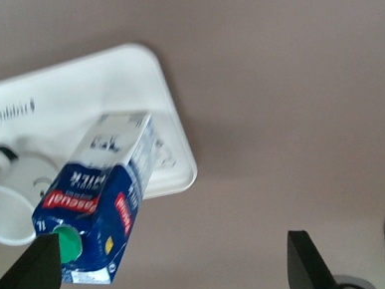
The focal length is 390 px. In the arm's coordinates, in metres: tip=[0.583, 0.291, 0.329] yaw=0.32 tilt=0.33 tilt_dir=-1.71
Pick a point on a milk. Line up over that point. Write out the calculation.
Milk: at (103, 200)
Where the gripper would land: (228, 37)
Gap right in the image ~ -0.106 m
Gap up in the image ~ -0.120 m
Image right, in the arm's axes = (cos(yaw), sin(yaw)) = (cos(0.32), sin(0.32)) = (0.949, 0.315)
Image up, in the arm's axes = (-sin(yaw), cos(yaw)) = (-0.315, 0.949)
Move = gap right * image right + gap up * image up = -0.106 * (0.949, 0.315) + (-0.120) * (-0.315, 0.949) = (-0.063, -0.147) m
New position = tip + move = (0.583, 0.291) + (-0.063, -0.147) = (0.520, 0.144) m
Distance to move = sqrt((-0.063)**2 + (-0.147)**2) = 0.160 m
Lined up to begin with (within 0.02 m)? 0.160 >= 0.02, so no
